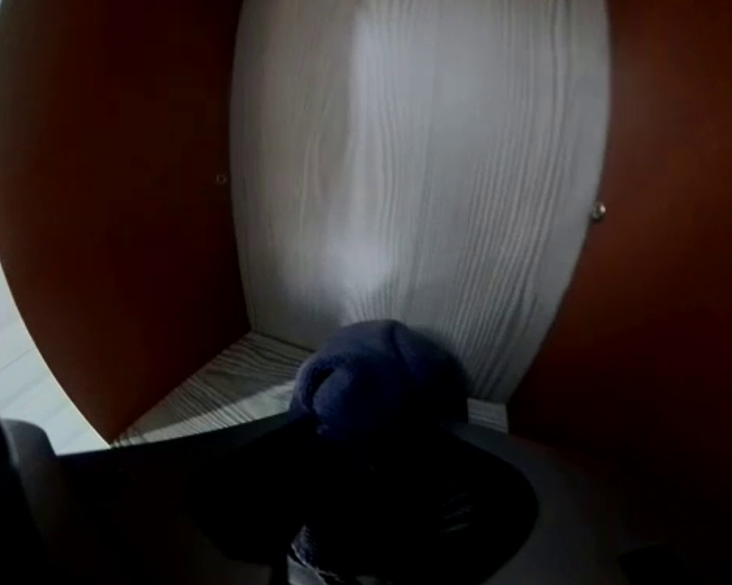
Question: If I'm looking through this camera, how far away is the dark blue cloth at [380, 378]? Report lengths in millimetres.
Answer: 89 millimetres

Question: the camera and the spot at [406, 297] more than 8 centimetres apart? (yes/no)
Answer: yes

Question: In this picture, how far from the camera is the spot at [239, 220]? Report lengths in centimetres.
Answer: 14.5 centimetres

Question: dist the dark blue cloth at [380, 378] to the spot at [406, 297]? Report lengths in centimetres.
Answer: 5.1 centimetres

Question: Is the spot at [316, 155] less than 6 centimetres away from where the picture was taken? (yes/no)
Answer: no

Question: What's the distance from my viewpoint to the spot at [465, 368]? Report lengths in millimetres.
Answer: 129 millimetres

